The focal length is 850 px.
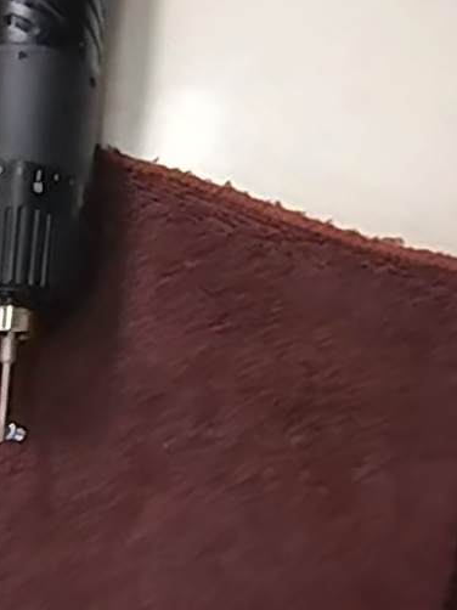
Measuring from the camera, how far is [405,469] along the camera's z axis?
0.746ft

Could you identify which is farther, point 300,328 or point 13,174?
point 300,328

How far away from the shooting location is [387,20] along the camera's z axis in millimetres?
267

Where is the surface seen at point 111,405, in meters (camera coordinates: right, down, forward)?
(-0.032, 0.027, 0.226)

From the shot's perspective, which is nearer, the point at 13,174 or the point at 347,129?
the point at 13,174

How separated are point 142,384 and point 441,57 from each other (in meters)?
0.133

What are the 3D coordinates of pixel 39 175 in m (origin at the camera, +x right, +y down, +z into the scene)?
(-0.046, -0.032, 0.205)

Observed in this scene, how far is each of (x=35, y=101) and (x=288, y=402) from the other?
0.101 meters

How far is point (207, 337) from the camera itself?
0.228m

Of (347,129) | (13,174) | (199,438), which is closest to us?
(13,174)

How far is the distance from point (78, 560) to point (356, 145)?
0.143 m

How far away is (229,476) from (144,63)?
0.125 m

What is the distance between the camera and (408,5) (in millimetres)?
268

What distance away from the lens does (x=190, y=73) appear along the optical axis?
258 mm

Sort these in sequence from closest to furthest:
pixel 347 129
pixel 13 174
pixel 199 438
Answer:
pixel 13 174, pixel 199 438, pixel 347 129

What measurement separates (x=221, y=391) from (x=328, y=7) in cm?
12.4

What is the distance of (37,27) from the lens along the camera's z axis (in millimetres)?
213

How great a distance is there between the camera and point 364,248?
0.241 metres

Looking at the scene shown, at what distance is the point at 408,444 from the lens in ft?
0.750

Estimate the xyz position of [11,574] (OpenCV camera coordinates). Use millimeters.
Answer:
(-57, 71, 217)

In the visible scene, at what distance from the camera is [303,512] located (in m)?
0.223
